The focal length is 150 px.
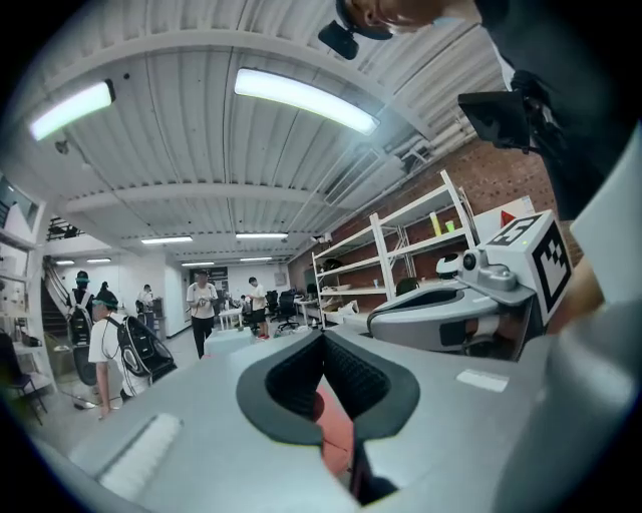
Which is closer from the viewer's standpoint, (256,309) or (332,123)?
(332,123)

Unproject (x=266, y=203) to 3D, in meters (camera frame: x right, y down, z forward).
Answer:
(-1.092, -1.051, 2.876)

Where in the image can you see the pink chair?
(336,434)

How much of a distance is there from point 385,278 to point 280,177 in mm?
2143

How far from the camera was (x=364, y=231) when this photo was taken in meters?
2.110

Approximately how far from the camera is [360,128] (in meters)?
1.130

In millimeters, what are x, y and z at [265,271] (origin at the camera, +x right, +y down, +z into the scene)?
(-2260, 616, 5991)

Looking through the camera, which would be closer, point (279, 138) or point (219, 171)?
point (279, 138)

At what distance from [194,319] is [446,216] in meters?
4.055

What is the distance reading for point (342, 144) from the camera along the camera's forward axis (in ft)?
5.698

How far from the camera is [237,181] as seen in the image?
81.87 inches

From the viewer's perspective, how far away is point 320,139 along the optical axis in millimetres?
1627

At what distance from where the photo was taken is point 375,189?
7.583ft

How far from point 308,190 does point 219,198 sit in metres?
1.642

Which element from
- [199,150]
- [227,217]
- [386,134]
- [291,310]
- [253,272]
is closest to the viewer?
[199,150]

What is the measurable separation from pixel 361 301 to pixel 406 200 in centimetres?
213.1

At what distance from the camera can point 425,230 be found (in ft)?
6.180

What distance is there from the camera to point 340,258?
12.164 ft
